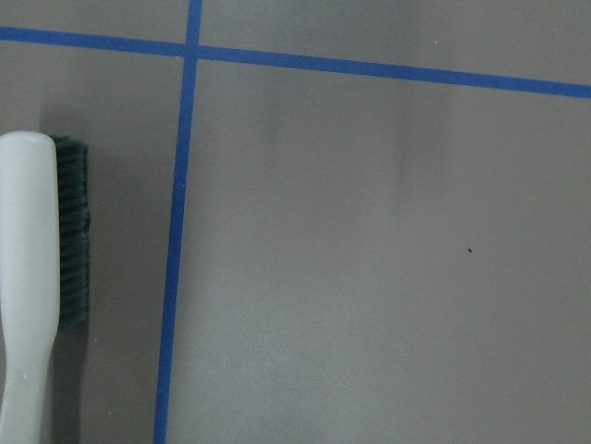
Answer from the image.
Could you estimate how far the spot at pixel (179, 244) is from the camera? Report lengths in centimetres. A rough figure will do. About 34 cm
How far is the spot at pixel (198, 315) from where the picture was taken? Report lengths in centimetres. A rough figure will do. About 34 cm
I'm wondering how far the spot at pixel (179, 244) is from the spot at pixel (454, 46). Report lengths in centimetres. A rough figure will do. About 27 cm
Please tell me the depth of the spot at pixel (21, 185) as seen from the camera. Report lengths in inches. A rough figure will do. About 11 in
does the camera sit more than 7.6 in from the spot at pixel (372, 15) Yep
